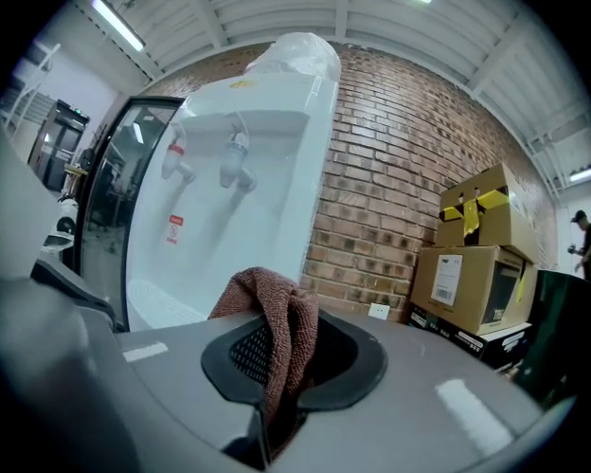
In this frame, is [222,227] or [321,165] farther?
[222,227]

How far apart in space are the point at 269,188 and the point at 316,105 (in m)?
0.12

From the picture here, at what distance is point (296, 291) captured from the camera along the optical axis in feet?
0.27

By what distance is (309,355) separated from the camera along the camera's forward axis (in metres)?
0.07

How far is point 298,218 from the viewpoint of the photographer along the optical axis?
0.14m

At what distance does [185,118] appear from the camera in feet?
0.53

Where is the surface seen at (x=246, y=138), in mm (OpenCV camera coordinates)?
(-54, -107, 134)

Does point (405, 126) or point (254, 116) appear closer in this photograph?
point (254, 116)

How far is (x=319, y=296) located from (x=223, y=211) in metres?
0.48

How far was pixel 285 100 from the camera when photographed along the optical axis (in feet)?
0.47

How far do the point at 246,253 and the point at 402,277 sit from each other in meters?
0.62

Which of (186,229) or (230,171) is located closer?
(230,171)

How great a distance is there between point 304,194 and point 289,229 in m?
0.04

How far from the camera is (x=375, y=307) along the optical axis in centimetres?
49.6

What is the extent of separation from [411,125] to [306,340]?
39.84 inches

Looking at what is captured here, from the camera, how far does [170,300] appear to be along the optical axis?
165 millimetres

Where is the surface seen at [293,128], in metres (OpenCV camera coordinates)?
(-0.003, -0.142, 0.161)

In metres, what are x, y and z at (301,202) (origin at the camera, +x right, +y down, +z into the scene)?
(0.006, -0.033, 0.137)

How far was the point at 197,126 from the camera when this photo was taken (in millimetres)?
175

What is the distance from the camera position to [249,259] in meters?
0.17

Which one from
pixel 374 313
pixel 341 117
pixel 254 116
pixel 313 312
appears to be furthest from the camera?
pixel 341 117

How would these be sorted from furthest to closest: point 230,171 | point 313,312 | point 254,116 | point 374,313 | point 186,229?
point 374,313
point 186,229
point 254,116
point 230,171
point 313,312

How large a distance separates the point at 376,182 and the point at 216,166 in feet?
1.93
